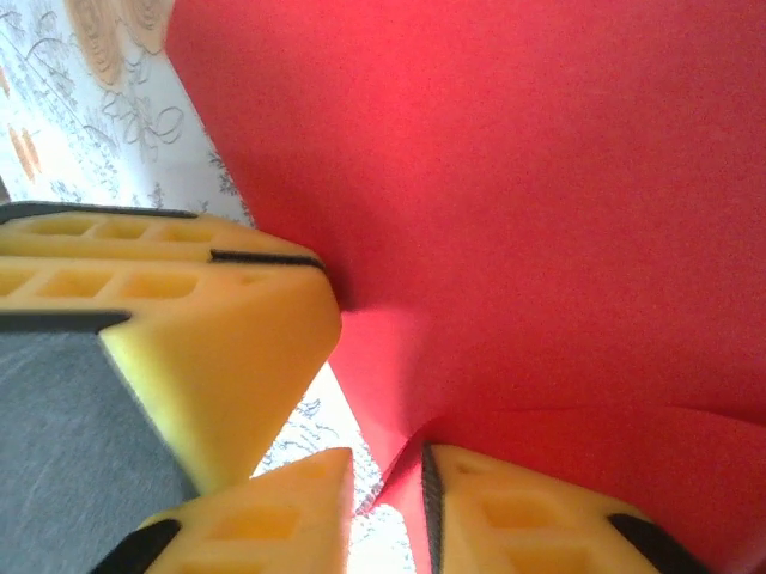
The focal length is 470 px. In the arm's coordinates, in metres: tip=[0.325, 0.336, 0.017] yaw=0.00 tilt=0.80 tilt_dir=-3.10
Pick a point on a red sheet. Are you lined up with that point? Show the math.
Red sheet: pixel (522, 182)
Spot straight below the gripper: (407, 452)
Offset right in the picture ≈ 0.018 m
Offset up in the picture ≈ 0.058 m
Picture right, in the arm's axes = (cos(yaw), sin(yaw)) = (cos(0.00), sin(0.00)) = (1.000, 0.000)
Picture up, in the arm's axes = (-sin(yaw), cos(yaw)) = (0.000, 1.000)
Move = offset right × picture right + offset up × picture up = 0.018 × (1.000, 0.000) + 0.058 × (0.000, 1.000) = (0.018, 0.058) m
Target = tip + move = (0.325, 0.336) + (0.018, 0.058) = (0.343, 0.394) m
Length of the move = √(0.018² + 0.058²) = 0.061 m
Lined up (within 0.02 m)? 0.061 ≥ 0.02, so no
